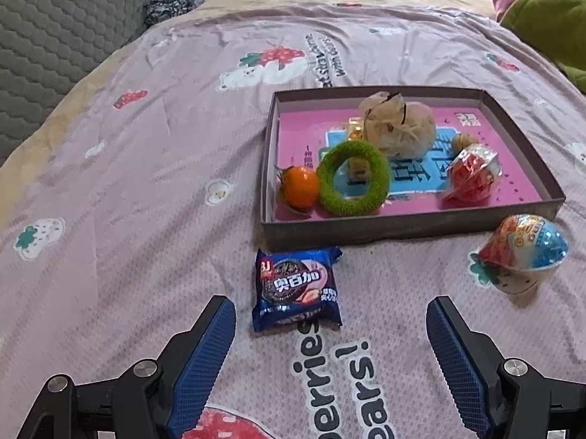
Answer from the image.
Operator: Moving the beige pouch toward the small orange at (300, 185): is that a move to the left or to the right in this view?
Robot: left
Operator: To get to the small orange at (300, 185) in this view, which way must the shallow box at (393, 228) slide, left or right?
Robot: left
Operator: Which horizontal direction in the frame leads the red-wrapped egg toy at (472, 174) to the small orange at (300, 185)?
Robot: left
Operator: which way must the blue-and-orange egg toy at (525, 250) travel sideways to end up centred in the photo?
Robot: left
Operator: Is the small orange at (300, 185) too wide for a 7 centimeters grip?
Robot: no
Operator: Picture-wise, is the blue-and-orange egg toy at (525, 250) up or down from the beige pouch?
Robot: down
Operator: Say whether the blue-and-orange egg toy at (525, 250) appears up or down from the red-wrapped egg toy at (472, 174) in the image.
Robot: down
